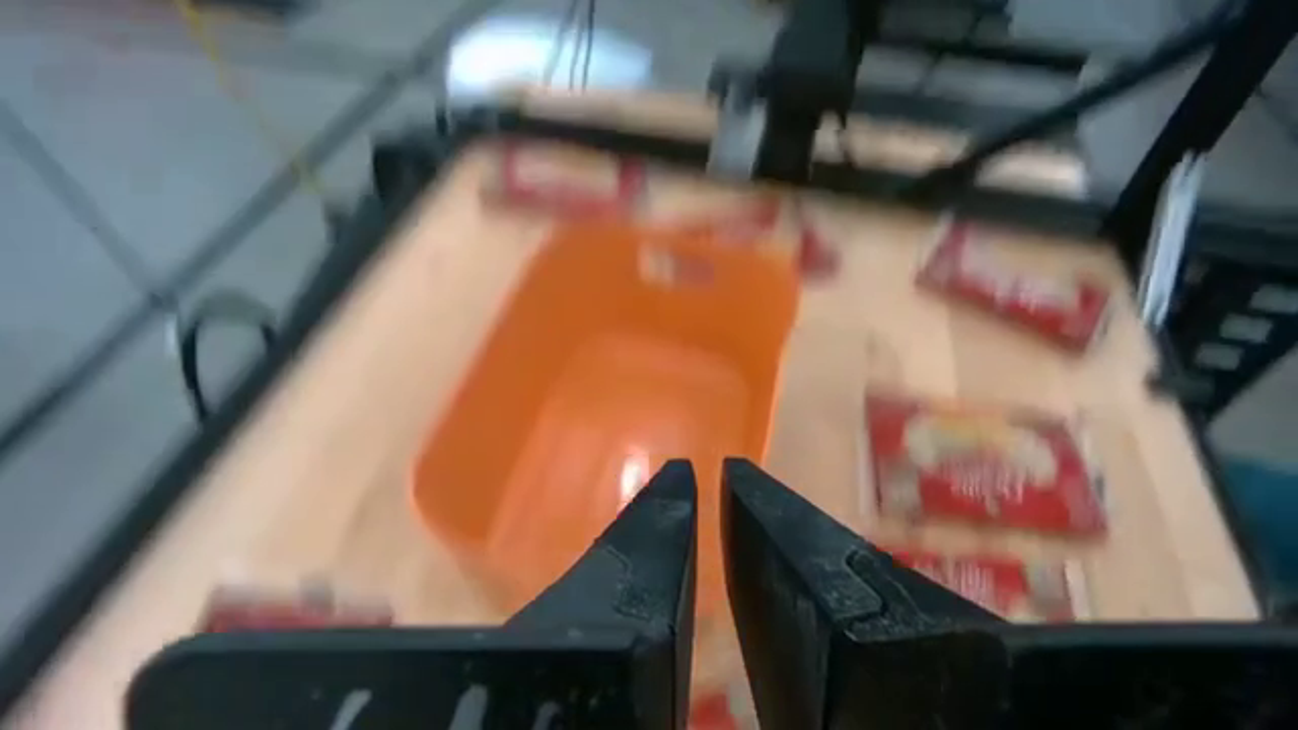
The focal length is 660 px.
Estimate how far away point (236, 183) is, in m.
2.02
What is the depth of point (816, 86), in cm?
61.0
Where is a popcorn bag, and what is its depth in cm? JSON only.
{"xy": [980, 465], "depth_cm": 48.0}
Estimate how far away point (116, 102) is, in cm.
228.7
